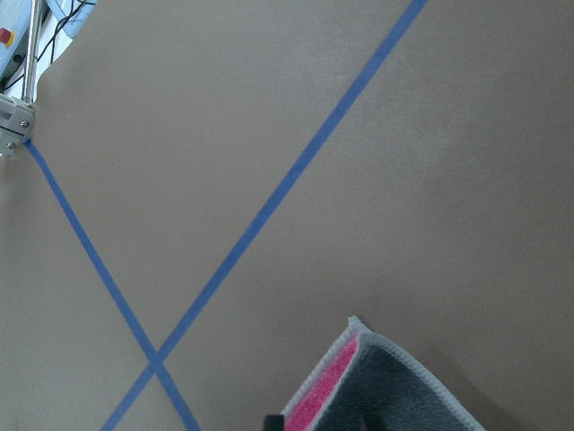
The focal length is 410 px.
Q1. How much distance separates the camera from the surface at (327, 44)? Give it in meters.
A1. 0.303 metres

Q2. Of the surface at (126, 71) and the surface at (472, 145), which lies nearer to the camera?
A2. The surface at (472, 145)

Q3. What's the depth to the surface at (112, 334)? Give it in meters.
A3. 0.352 metres

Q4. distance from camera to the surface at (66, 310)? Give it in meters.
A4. 0.394 metres

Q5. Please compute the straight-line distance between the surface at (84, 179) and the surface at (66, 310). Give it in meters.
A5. 0.134 metres

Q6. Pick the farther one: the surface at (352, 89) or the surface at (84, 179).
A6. The surface at (84, 179)

